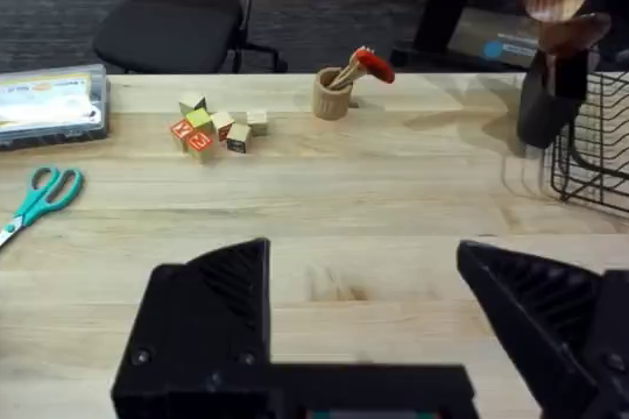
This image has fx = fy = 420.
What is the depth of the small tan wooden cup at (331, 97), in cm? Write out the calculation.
True size ≈ 7.9 cm
Endpoints: (330, 119), (334, 67)
Size in pixels = sqrt((334 - 330)^2 + (119 - 67)^2) = 52 px
Depth = focal length * true size / size in pixels = 420 * 7.9 / 52 = 63.8 cm
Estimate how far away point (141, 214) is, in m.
0.602
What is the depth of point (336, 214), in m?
0.601
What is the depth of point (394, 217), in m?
0.599
